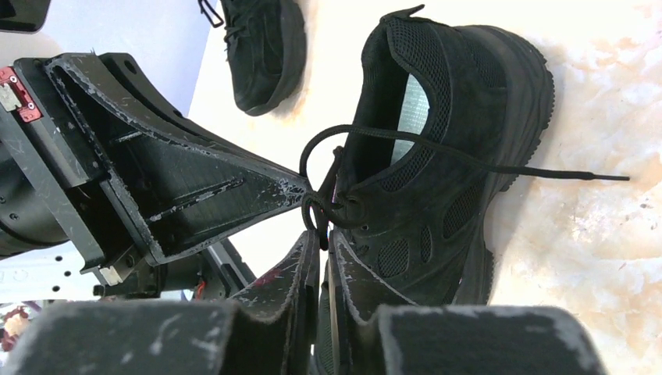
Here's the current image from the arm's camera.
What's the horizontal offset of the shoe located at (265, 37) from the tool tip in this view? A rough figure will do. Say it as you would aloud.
Seven centimetres left

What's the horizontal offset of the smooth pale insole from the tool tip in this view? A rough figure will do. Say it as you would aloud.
Five centimetres right

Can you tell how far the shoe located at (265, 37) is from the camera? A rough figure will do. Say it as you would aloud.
Thirty-eight centimetres

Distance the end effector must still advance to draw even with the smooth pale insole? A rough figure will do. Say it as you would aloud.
Nine centimetres

